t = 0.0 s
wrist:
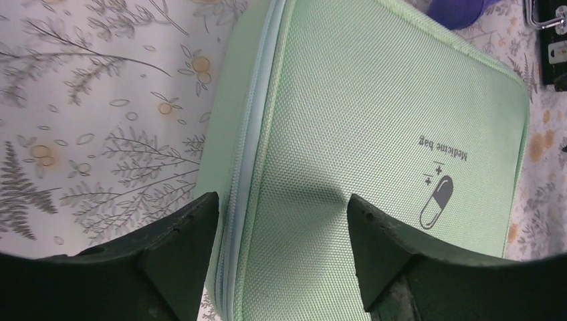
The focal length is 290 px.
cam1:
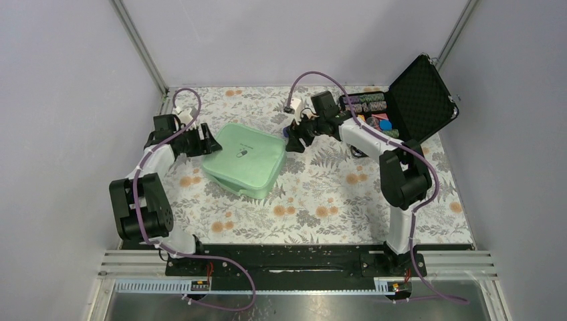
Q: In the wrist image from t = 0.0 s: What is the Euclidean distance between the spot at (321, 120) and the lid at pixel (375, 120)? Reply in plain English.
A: It comes to 37 mm.
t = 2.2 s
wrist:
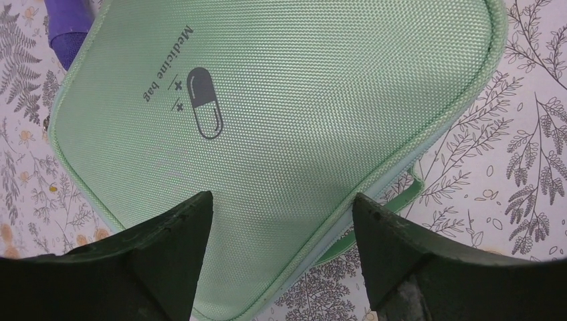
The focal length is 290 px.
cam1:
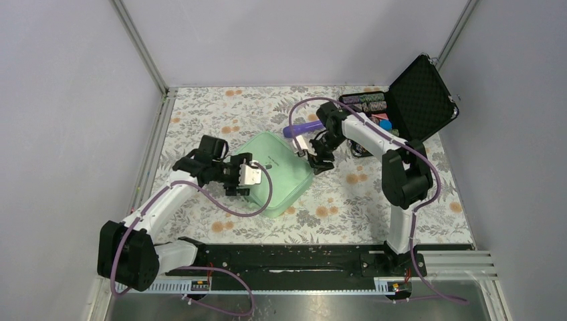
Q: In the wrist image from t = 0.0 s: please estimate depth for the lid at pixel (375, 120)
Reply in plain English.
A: 162 mm or so.
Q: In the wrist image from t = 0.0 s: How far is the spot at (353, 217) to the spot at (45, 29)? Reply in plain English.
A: They're about 209 mm apart.
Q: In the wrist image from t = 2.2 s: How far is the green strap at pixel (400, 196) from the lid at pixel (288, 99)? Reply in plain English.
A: roughly 133 mm
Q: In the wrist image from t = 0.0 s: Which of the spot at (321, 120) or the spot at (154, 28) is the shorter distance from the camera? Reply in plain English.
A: The spot at (321, 120) is nearer the lens.
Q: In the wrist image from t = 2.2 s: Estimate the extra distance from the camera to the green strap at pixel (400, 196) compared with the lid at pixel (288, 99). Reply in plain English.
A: Looks like 78 mm.
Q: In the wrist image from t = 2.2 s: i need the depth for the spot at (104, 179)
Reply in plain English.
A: The depth is 207 mm.
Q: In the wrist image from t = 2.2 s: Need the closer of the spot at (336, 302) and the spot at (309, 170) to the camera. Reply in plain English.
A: The spot at (309, 170), I think.
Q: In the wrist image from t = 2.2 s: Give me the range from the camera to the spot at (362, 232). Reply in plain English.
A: Looks like 130 mm.
